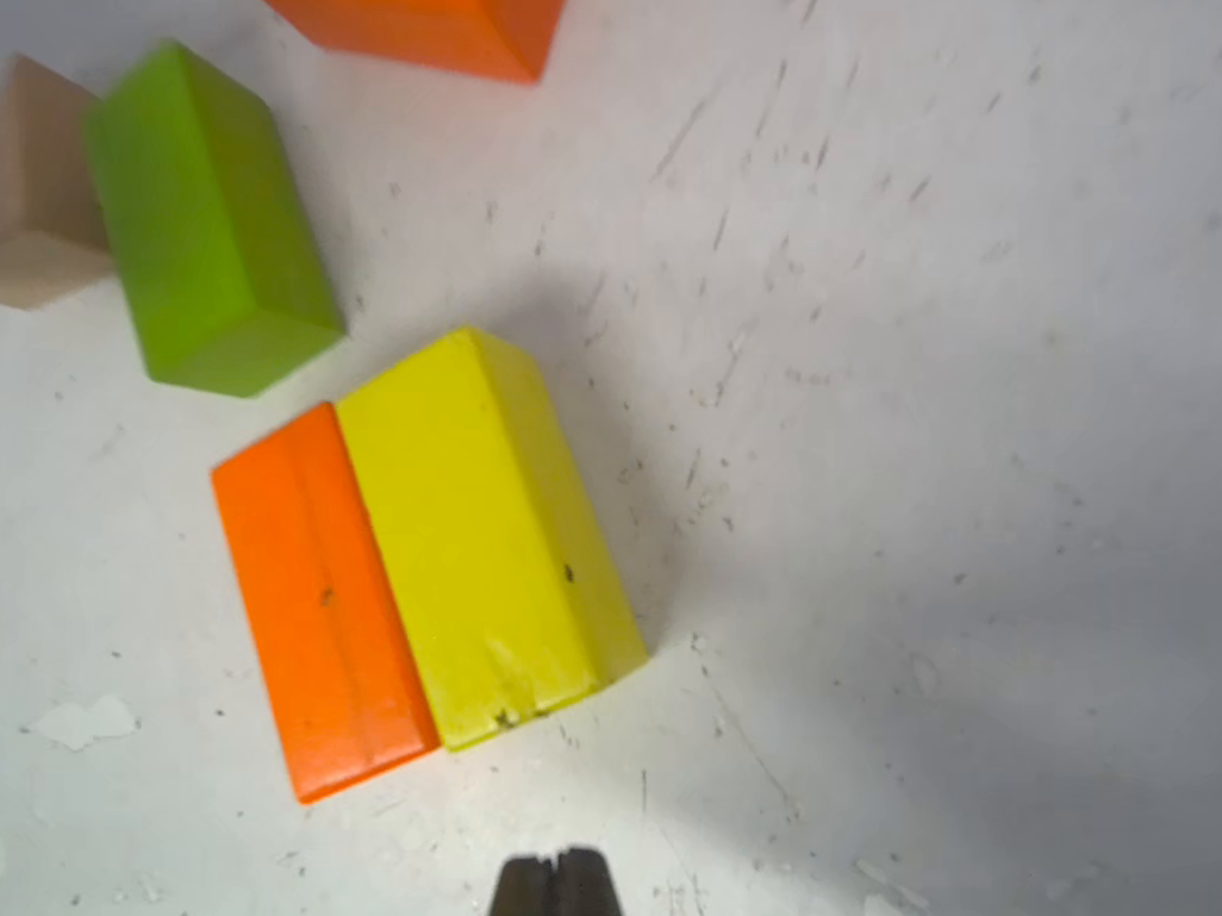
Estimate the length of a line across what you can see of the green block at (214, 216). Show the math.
Actual span ≈ 3.9 cm
Edge pixels: (111, 252), (294, 190)
Span in the image = √((294 − 111)² + (252 − 190)²) = 193 px
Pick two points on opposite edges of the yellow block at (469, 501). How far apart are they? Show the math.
Actual span ≈ 5.8 cm
Edge pixels: (413, 356), (550, 710)
Span in the image = √((550 − 413)² + (710 − 356)²) = 380 px
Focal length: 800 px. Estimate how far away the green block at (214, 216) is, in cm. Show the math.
Distance = focal length × actual span / span in the image = 800 × 3.9 / 193 = 16.2 cm
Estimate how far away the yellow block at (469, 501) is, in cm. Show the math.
Distance = focal length × actual span / span in the image = 800 × 5.8 / 380 = 12.2 cm
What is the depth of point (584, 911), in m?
0.081
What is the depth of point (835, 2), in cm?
14.5
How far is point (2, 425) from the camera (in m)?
0.219
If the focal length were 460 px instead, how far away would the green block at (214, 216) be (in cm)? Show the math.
Distance = focal length × actual span / span in the image = 460 × 3.9 / 193 = 9.3 cm
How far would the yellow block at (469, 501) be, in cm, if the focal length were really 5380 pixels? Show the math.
Distance = focal length × actual span / span in the image = 5380 × 5.8 / 380 = 82.1 cm
